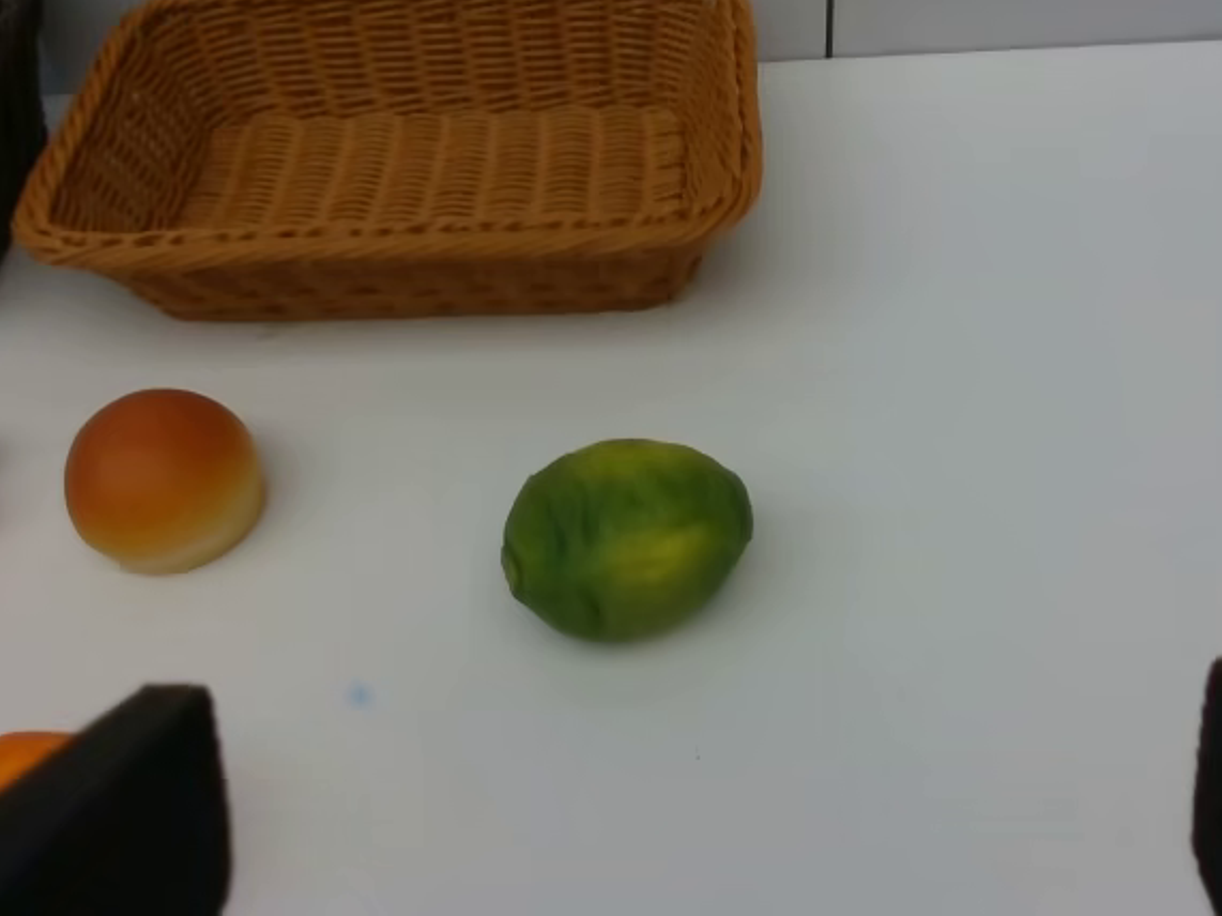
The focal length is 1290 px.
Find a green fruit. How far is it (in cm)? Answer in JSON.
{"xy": [623, 540], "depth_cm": 39.8}
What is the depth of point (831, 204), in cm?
59.0
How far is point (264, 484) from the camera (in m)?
0.494
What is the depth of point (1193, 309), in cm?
52.7
